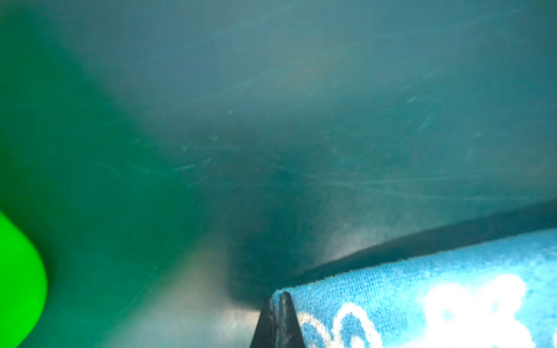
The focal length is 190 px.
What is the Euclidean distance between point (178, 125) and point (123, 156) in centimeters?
3.2
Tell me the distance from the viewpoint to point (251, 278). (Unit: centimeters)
9.8
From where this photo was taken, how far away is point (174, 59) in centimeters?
8.9
